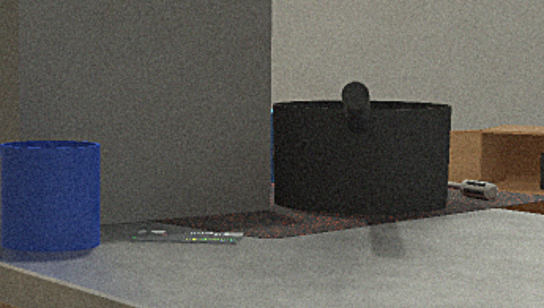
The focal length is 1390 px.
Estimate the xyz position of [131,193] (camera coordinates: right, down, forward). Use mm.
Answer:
(-121, 34, 1189)

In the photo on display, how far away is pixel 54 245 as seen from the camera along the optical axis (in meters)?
1.029

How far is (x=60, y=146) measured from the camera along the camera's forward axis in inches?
43.10

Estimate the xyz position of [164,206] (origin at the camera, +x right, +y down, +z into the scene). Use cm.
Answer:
(-9.4, 4.6, 121.2)

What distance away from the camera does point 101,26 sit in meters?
1.158

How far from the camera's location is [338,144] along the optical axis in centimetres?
126.0

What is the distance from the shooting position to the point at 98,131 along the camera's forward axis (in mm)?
1164

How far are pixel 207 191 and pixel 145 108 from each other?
0.101m

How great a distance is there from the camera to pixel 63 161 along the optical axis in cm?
102.6

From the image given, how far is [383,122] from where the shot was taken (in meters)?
1.255

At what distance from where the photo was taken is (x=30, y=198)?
1.025 m

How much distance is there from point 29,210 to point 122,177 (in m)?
0.166

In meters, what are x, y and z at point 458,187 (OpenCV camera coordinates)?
(0.187, 0.033, 1.418)

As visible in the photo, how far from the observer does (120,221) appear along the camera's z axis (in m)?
1.185
